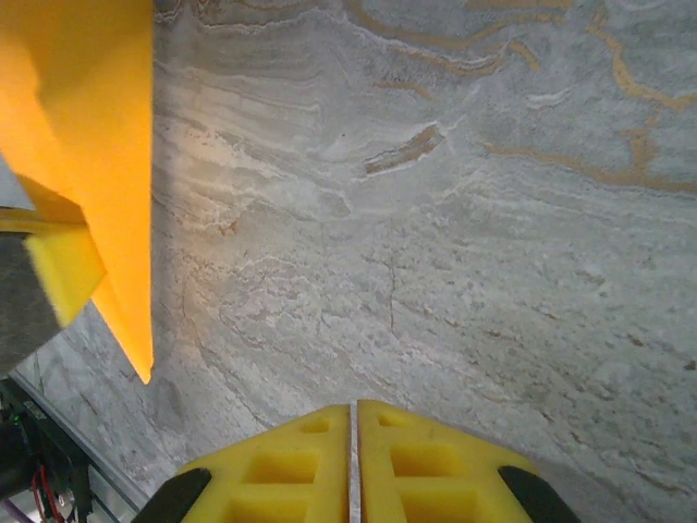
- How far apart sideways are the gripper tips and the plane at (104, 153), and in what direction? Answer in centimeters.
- Estimate: 9.7 cm left.
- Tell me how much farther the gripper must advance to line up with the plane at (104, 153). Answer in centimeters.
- 9.8 cm.
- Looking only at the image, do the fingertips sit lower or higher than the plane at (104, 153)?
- In the image, the fingertips appear lower than the plane at (104, 153).
